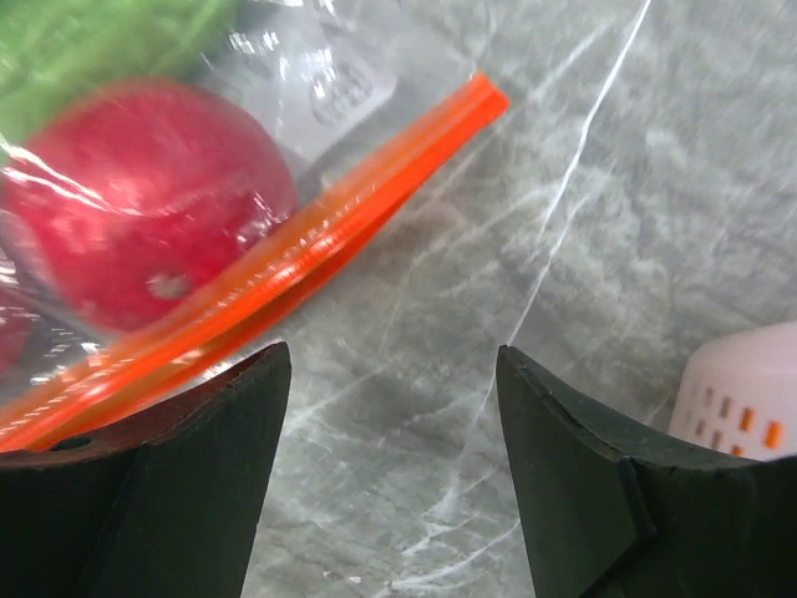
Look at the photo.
To push the orange zip strip off the farther of the photo's left and right edges, which side of it do I poke, left or right?
A. right
B. left
B
If the photo were a map with north at the top, would the orange zip strip be south of the red fruit at (151, 186)?
A. no
B. yes
B
To get the red fruit at (151, 186) more centred, should the arm rotate the camera a bit left?
A. no
B. yes
B
If this photo were printed on thin paper, held up to a light and viewed from the back, on which side would the red fruit at (151, 186) be: right or left?
A. right
B. left
A
